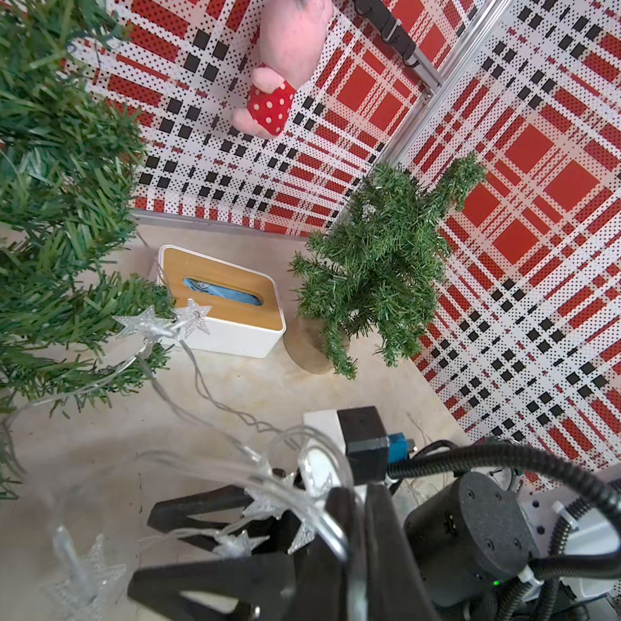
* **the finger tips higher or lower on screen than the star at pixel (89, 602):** higher
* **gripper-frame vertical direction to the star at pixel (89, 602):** down
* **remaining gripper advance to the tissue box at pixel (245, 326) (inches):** 14.2
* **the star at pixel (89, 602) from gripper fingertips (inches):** 12.7
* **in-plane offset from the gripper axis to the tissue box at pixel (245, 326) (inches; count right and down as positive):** [-6.0, 6.1]
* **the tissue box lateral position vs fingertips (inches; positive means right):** -6.0
